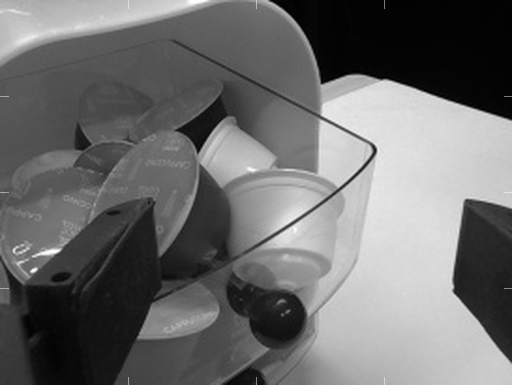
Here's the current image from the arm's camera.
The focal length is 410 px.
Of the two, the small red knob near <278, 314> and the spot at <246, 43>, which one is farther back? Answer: the spot at <246, 43>
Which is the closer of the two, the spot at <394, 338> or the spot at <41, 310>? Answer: the spot at <41, 310>
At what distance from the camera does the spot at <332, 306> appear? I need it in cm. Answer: 28.1 cm
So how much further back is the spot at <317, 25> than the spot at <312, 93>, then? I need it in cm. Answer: 131.0 cm
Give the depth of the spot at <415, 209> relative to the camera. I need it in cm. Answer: 35.8 cm
